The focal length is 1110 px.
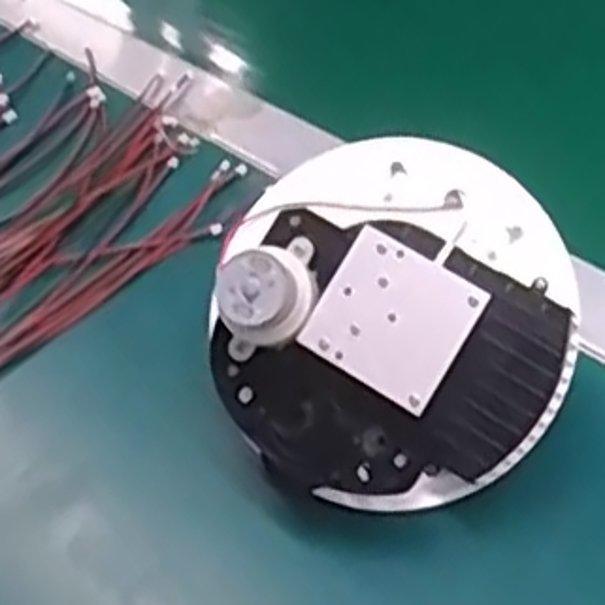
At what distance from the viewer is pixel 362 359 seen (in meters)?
0.354

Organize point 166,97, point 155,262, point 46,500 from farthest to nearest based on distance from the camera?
point 166,97 → point 155,262 → point 46,500

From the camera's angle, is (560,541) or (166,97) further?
(166,97)

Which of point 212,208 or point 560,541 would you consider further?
point 212,208

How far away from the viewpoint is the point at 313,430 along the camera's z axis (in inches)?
14.57

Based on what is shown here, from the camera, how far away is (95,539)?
1.271 feet

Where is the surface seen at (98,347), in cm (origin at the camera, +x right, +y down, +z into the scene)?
(-8.4, 1.8, 45.7)

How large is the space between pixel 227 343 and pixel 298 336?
28 mm

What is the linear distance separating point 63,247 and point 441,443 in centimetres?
22.7

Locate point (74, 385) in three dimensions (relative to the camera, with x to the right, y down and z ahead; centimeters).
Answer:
(-9.1, 3.3, 44.6)

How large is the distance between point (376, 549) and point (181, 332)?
12.8 cm

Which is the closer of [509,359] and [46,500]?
[509,359]

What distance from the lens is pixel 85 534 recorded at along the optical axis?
1.276 ft

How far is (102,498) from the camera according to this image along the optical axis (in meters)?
0.401

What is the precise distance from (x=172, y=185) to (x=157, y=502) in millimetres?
183

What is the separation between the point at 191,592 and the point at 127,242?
0.624ft

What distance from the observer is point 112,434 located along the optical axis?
0.421m

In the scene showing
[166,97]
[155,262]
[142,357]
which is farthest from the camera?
[166,97]

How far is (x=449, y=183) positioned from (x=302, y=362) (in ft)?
0.269

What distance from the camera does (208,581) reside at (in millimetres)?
369

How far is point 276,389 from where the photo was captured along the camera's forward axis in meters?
0.375

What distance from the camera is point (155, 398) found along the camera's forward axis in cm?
42.8

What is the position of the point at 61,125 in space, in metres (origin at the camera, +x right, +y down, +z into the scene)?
(-0.127, -0.093, 0.580)
